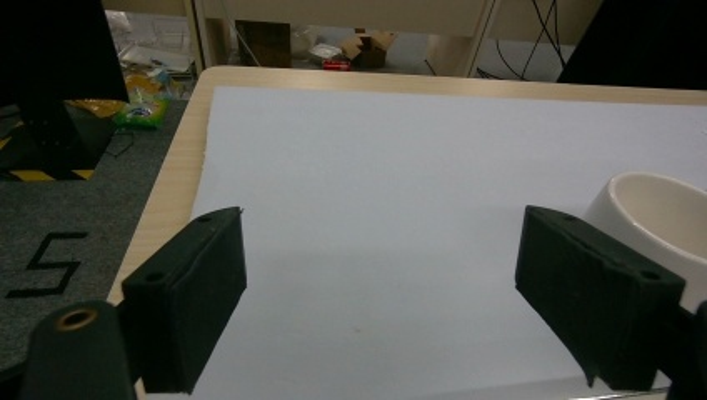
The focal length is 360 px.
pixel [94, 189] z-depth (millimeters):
1155
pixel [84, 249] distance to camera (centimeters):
99.0
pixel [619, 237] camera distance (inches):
6.3
